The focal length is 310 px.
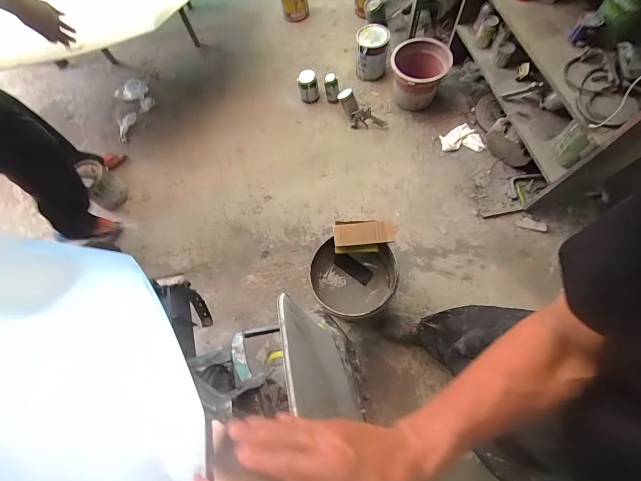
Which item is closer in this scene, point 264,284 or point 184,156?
point 264,284

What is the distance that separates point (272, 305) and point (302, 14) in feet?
5.837

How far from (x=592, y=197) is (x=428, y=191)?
2.250ft

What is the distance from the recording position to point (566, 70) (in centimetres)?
102.9

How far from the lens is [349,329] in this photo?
136.2 centimetres

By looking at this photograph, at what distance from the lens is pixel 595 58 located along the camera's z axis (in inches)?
39.92

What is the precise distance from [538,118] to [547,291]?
700 mm

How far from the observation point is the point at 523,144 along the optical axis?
1332mm

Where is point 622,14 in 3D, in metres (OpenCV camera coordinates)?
(0.890, -0.669, 0.925)

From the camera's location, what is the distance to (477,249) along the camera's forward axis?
1.413 metres

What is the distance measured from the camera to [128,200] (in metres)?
1.712

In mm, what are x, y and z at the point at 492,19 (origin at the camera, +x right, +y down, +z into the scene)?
(704, -905, 1281)

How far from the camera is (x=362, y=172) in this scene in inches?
65.71

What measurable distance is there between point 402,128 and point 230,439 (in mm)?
1680

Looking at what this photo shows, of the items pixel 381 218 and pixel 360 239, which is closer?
pixel 360 239

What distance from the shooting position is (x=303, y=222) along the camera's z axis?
158.0 centimetres

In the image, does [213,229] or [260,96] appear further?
[260,96]

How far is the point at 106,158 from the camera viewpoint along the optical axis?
1.631 metres

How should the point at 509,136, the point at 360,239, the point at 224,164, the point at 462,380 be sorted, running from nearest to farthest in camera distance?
the point at 462,380 < the point at 360,239 < the point at 509,136 < the point at 224,164

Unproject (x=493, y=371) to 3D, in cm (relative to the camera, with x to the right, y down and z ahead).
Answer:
(18.1, 13.7, 32.8)

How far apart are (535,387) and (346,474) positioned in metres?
0.206

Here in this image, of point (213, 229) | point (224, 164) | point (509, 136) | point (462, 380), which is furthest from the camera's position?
point (224, 164)

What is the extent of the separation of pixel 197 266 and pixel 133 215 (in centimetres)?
47.1
